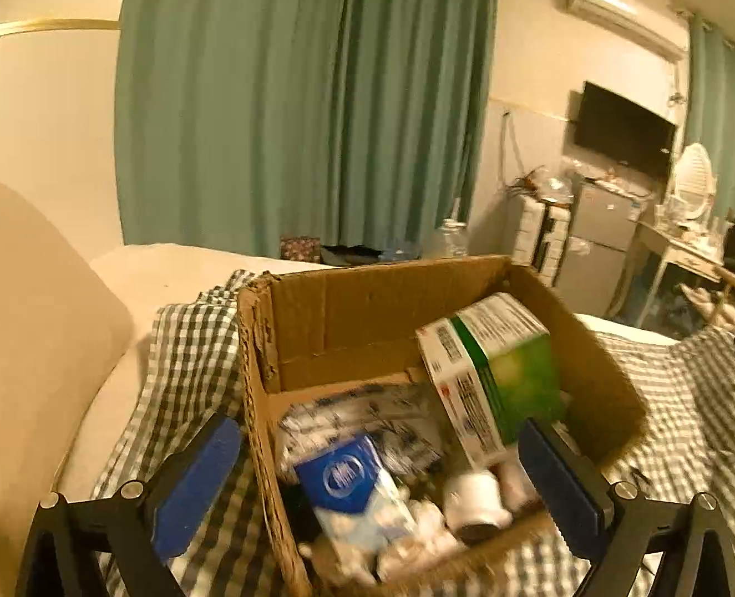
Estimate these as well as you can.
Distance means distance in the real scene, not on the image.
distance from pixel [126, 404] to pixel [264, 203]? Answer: 1.17 m
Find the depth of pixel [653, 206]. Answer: 1.52 m
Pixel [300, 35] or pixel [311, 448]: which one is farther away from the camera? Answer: pixel [300, 35]
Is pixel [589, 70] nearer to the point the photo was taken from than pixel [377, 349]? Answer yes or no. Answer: no
